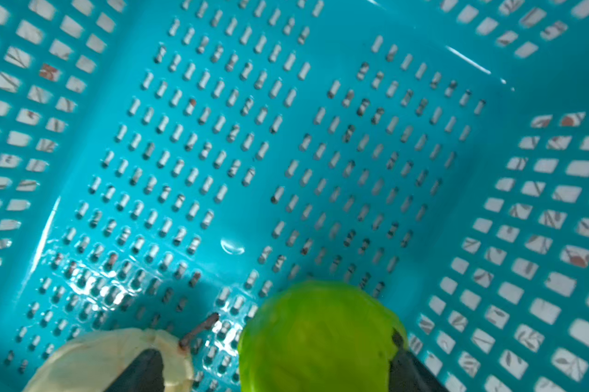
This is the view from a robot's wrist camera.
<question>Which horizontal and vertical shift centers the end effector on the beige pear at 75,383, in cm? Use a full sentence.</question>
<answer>To point right at the beige pear at 75,383, I need to shift 8.0 cm left and 3.4 cm down.</answer>
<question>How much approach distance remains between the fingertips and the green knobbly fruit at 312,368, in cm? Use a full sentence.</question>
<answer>The gripper's remaining advance to be level with the green knobbly fruit at 312,368 is 0.9 cm.</answer>
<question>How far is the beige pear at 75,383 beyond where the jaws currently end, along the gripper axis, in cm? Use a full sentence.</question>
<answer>Along the gripper's pointing direction, the beige pear at 75,383 lies ahead of the fingertips by 1.8 cm.</answer>
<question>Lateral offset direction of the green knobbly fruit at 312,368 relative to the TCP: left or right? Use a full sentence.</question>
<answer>For alignment with the green knobbly fruit at 312,368, the direction of travel is right.</answer>
